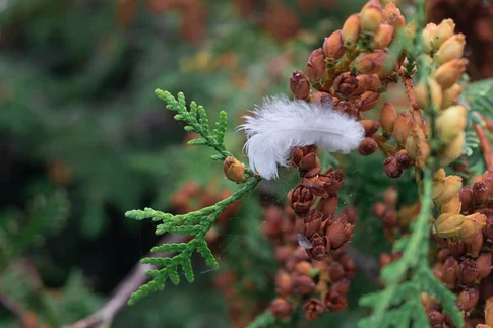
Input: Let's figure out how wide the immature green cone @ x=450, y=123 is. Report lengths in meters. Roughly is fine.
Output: roughly 0.01 m
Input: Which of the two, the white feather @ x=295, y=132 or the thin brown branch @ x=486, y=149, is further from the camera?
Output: the thin brown branch
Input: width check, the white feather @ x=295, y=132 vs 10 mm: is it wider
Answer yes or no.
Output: yes
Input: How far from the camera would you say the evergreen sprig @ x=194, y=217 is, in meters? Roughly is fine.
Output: roughly 0.29 m
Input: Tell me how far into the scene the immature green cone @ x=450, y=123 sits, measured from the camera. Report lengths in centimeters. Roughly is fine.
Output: roughly 26 cm
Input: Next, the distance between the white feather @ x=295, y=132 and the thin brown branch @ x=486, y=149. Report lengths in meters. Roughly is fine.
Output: roughly 0.09 m
